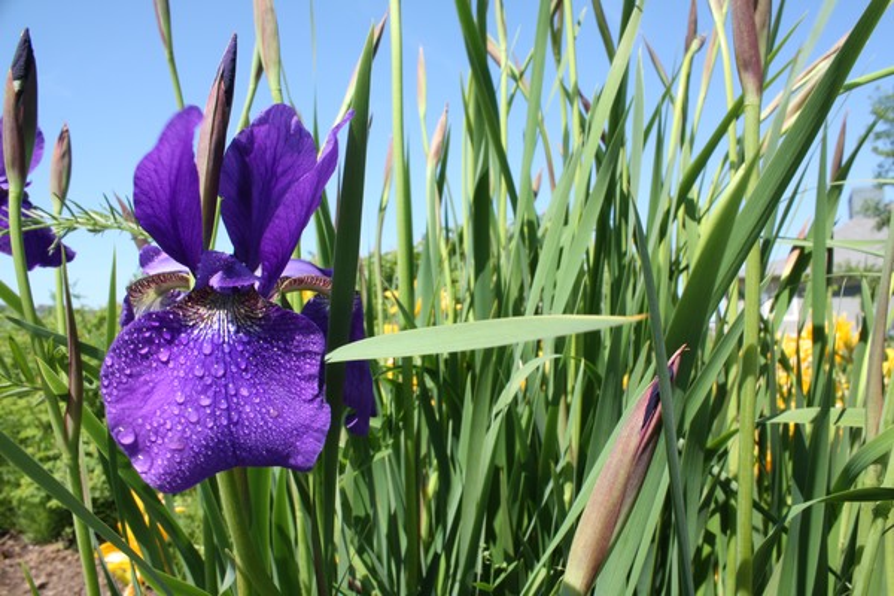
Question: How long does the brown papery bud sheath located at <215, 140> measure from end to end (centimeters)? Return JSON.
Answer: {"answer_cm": 6.1}

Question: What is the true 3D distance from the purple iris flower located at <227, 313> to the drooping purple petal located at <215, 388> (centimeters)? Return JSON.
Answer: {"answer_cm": 2.9}

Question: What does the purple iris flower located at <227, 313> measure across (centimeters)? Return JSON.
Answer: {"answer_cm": 6.7}

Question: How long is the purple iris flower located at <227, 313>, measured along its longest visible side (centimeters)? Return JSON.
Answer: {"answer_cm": 10.5}

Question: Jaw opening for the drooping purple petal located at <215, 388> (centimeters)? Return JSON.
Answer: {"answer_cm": 5.8}

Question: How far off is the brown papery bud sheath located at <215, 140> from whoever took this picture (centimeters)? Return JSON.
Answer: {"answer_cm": 34.4}

